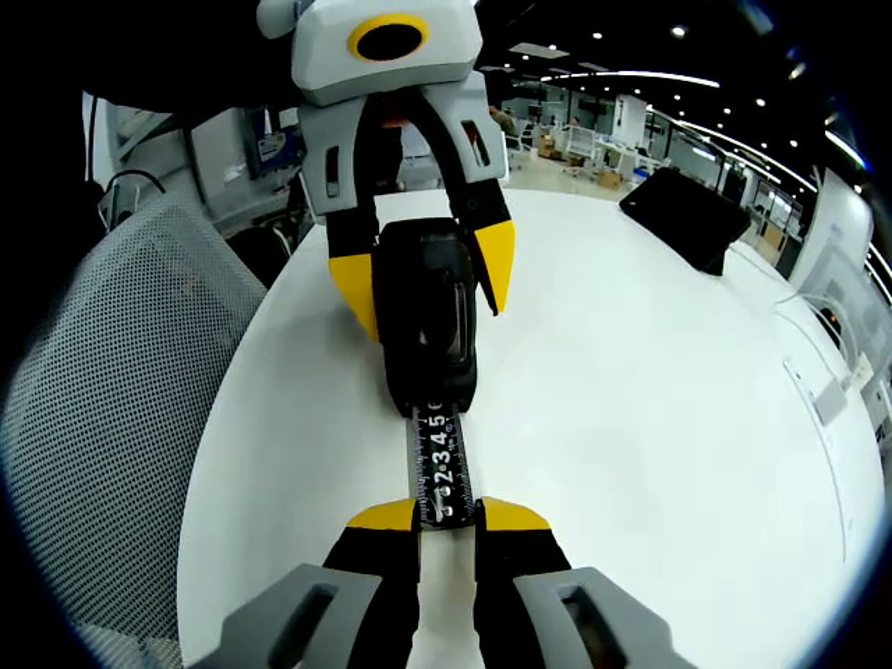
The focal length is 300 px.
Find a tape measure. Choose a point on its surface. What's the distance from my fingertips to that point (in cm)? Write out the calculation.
Where the fingertips would meet: at (457, 488), depth ≈ 12.5 cm
Tape measure: at (441, 466), depth ≈ 12.6 cm
Ahead = object depth - fingertip depth = 12.6 - 12.5 = 0.1 cm
Right of the fingertips ≈ -0.8 cm
Down from the fingertips ≈ -1.1 cm
Total distance = √(ahead² + right² + down²) = √(0.1² + (-0.8)² + (-1.1)²) = 1.4 cm
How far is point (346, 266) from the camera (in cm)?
13.3
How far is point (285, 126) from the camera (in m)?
1.744
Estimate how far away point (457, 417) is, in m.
0.147
